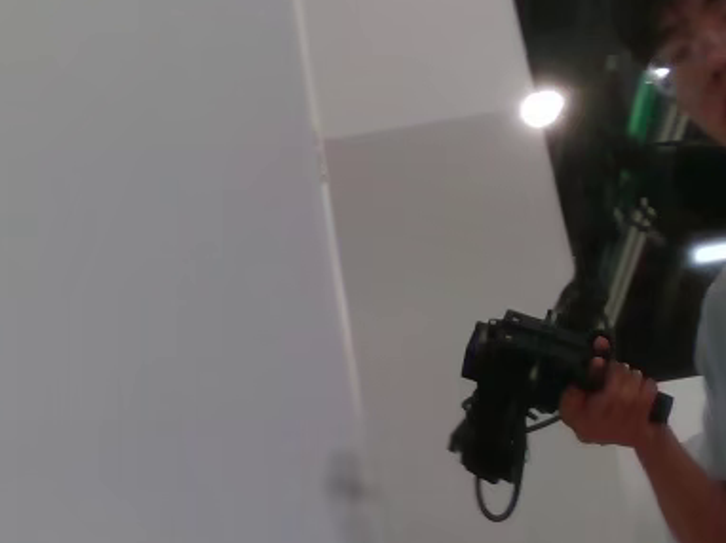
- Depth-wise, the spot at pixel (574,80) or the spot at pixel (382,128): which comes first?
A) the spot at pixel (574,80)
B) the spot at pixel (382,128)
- B) the spot at pixel (382,128)
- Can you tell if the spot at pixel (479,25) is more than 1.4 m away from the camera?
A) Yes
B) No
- A) Yes
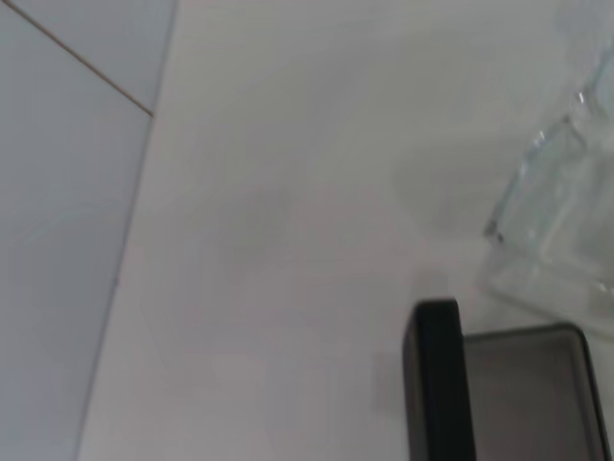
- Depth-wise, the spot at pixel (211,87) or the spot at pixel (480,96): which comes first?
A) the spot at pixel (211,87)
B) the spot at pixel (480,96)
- B) the spot at pixel (480,96)
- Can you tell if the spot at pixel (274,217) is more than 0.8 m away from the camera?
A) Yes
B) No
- B) No
